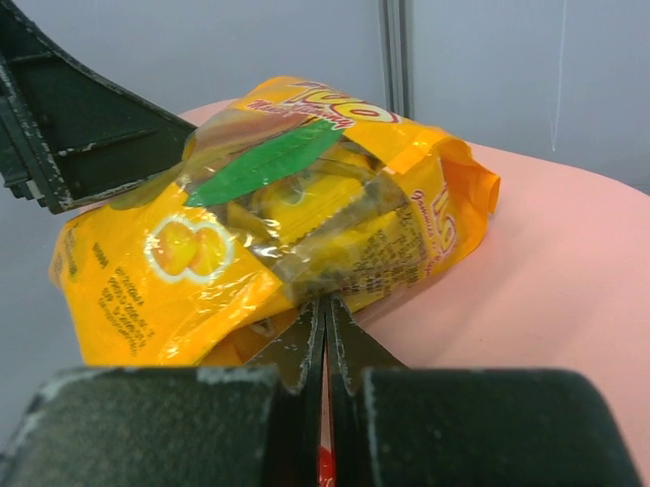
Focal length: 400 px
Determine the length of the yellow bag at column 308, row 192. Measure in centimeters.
I make the yellow bag at column 308, row 192 about 14.7 cm.
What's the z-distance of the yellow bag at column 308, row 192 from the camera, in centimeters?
It's about 12.3 cm away.
